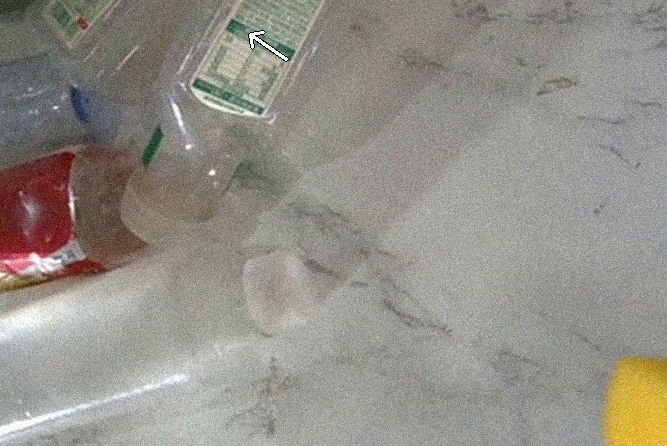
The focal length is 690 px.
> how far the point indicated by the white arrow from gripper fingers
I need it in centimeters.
17.1 centimetres
